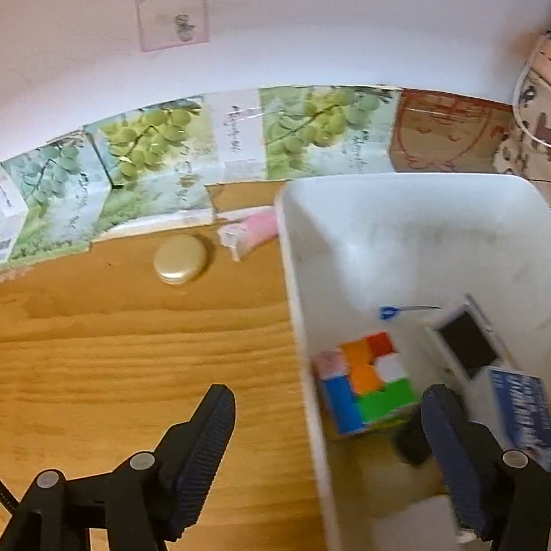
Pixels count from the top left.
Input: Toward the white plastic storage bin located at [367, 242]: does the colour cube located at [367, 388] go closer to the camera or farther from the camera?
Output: Farther
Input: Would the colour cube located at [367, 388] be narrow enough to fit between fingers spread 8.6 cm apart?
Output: Yes
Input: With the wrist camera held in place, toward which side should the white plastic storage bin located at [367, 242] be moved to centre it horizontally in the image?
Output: Left
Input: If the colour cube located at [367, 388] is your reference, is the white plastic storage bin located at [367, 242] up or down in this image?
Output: Up
